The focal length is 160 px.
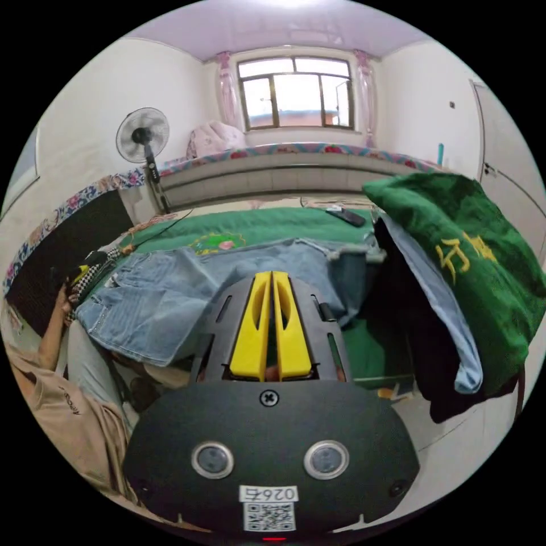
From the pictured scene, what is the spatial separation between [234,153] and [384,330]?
1879 mm

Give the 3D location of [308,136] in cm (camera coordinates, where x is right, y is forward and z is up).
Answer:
(71.8, 257.7, 298.4)

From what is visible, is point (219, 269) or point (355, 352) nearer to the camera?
point (355, 352)

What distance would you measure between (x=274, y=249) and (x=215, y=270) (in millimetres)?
246

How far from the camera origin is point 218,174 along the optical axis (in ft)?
4.996

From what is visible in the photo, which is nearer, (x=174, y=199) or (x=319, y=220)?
(x=319, y=220)

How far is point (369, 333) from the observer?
0.356m

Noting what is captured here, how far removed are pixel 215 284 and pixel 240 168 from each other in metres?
1.512

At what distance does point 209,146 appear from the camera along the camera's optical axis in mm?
2045

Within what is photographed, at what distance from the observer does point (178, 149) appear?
192.3 centimetres

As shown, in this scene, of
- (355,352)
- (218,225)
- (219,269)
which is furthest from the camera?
(218,225)

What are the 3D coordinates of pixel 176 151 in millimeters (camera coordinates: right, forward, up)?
(-1665, 1881, 2101)

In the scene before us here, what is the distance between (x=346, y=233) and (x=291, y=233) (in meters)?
0.261

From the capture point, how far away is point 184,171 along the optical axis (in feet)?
4.846

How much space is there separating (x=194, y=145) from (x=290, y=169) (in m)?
2.056

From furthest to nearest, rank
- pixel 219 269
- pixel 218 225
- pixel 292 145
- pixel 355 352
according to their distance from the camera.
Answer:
pixel 292 145
pixel 218 225
pixel 219 269
pixel 355 352

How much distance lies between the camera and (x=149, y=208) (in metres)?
1.657

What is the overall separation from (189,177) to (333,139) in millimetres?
3064

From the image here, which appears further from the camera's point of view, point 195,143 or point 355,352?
point 195,143

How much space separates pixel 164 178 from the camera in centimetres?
151.0

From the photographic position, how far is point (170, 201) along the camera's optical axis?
5.663 ft

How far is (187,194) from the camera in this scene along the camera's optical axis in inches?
66.38

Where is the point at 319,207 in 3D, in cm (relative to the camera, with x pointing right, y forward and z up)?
(28.5, 93.0, 43.7)
